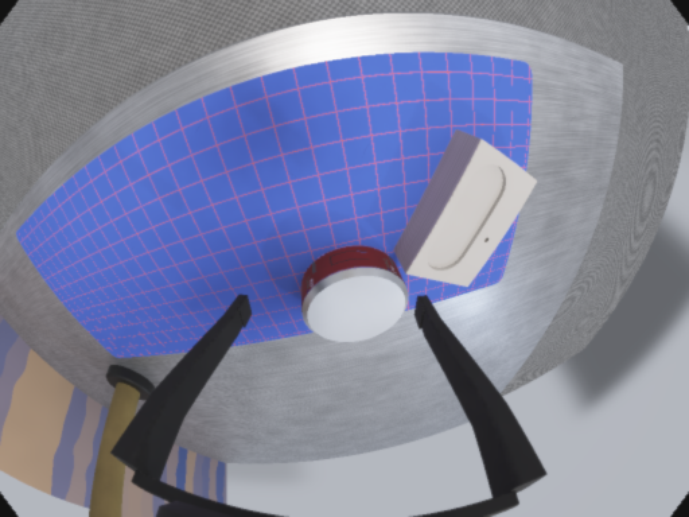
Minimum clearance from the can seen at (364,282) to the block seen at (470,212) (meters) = 0.005
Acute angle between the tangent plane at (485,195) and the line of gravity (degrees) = 90
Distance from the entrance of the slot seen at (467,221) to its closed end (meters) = 0.004
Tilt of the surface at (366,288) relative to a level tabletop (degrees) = 0
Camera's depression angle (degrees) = 52
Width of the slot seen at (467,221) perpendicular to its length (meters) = 0.034
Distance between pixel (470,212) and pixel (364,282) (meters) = 0.089
